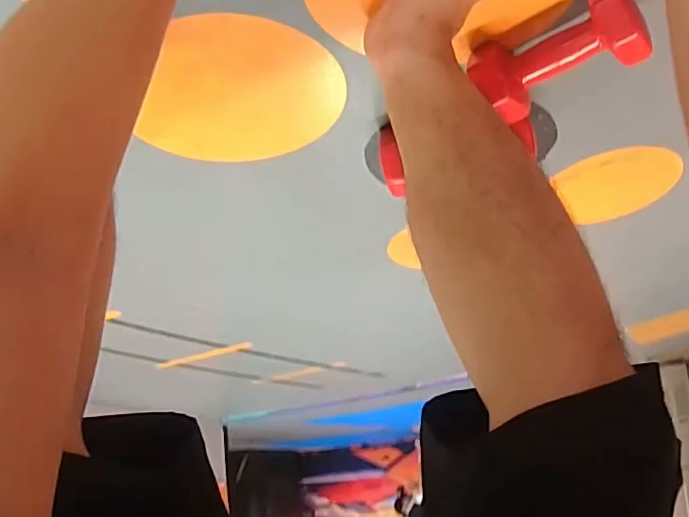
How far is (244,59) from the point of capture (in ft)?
2.323

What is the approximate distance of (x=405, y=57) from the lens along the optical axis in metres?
0.502

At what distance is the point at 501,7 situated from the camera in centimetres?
61.4

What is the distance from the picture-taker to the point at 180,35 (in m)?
0.673

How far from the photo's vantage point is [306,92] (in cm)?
74.5

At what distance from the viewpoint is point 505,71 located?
2.012 ft

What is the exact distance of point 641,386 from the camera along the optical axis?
1.076ft

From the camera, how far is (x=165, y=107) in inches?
27.97

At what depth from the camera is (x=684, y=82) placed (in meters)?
0.217
